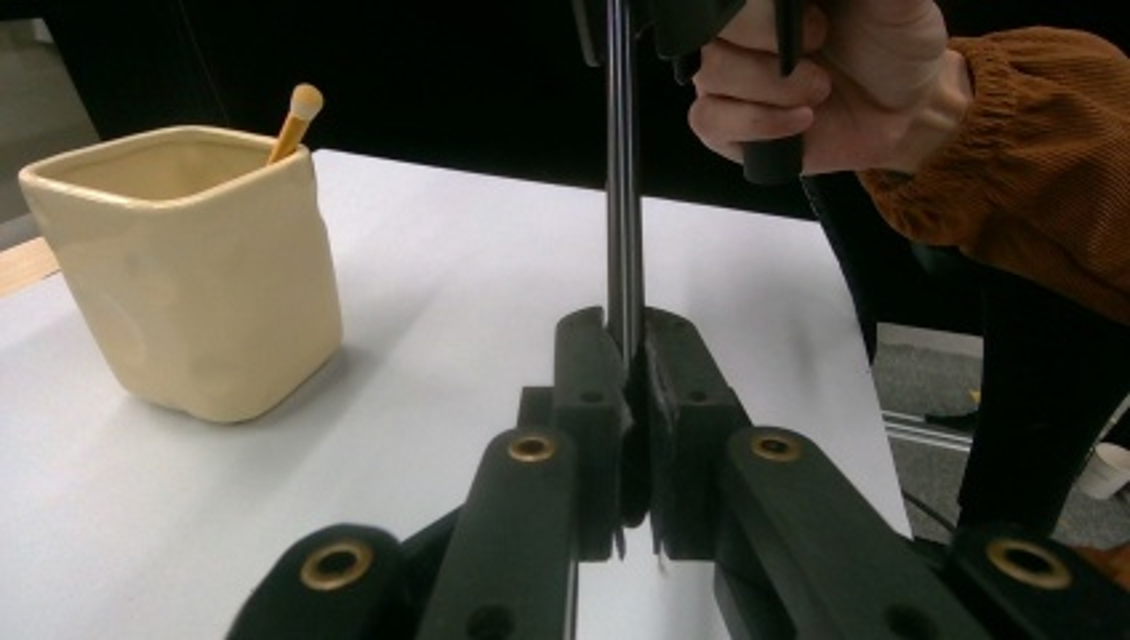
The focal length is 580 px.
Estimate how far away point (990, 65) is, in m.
0.242
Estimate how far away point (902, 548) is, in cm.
5.4
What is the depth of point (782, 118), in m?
0.208
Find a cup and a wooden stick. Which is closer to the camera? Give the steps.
Cup: at (182, 225), depth ≈ 20.5 cm
Wooden stick: at (307, 97), depth ≈ 24.4 cm
Comparison: 20.5 < 24.4
Closer to the camera: cup
